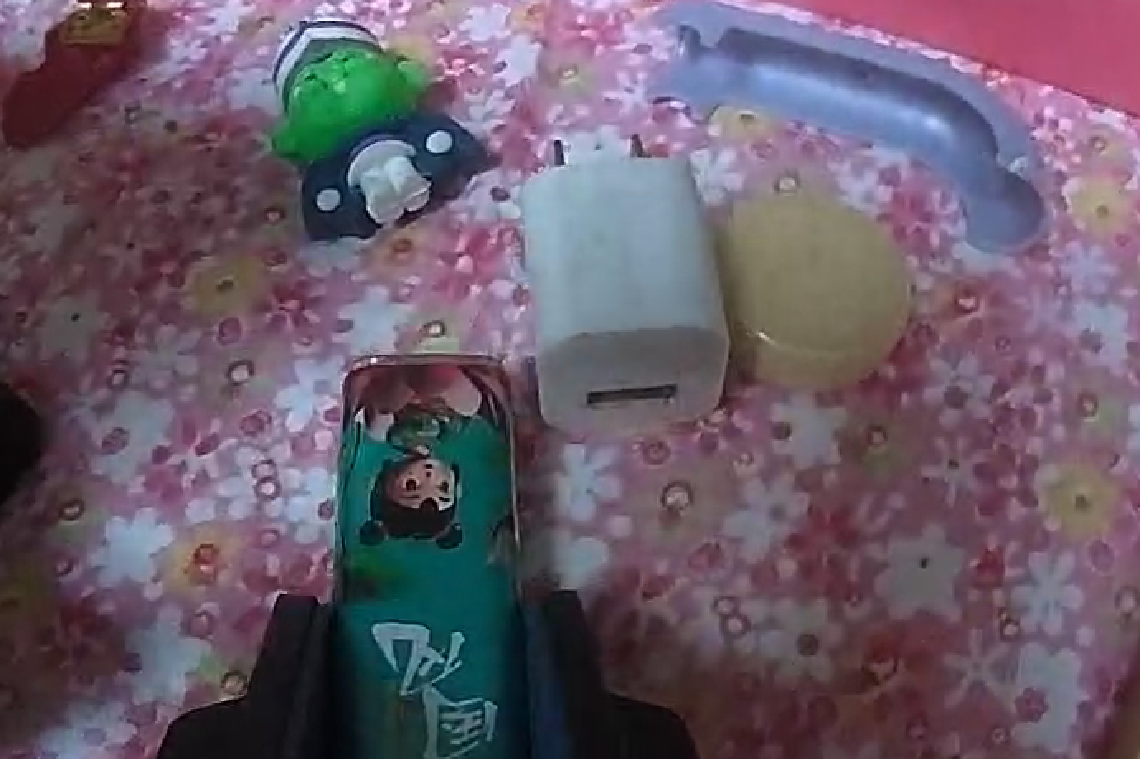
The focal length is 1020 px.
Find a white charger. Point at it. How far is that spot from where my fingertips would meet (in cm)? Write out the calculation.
Where the fingertips would meet: pixel (442, 645), depth ≈ 12.9 cm
White charger: pixel (619, 264), depth ≈ 12.9 cm
Ahead = object depth - fingertip depth = 12.9 - 12.9 = 0.0 cm
Right of the fingertips ≈ 2.3 cm
Down from the fingertips ≈ -4.9 cm
Straight-line distance = √(ahead² + right² + down²) = √(0.0² + 2.3² + (-4.9)²) = 5.4 cm
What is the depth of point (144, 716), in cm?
12.5
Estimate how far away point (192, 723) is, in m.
0.09
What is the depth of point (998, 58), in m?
0.17
